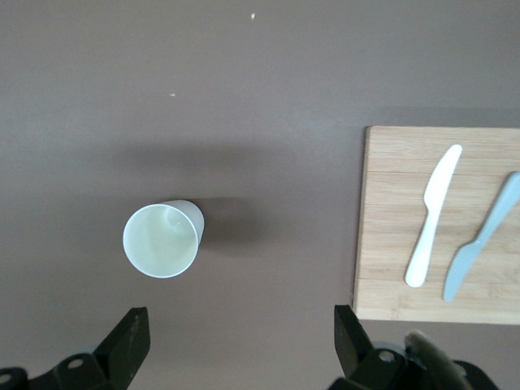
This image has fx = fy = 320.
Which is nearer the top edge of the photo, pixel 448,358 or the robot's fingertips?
The robot's fingertips.
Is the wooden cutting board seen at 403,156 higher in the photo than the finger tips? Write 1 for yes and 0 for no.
1.
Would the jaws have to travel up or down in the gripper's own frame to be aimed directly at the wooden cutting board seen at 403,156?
Up.
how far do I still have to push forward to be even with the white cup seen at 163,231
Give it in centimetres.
21.5cm.
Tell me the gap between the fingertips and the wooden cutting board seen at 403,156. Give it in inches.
10.9in.
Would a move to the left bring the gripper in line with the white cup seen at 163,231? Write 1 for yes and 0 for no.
1
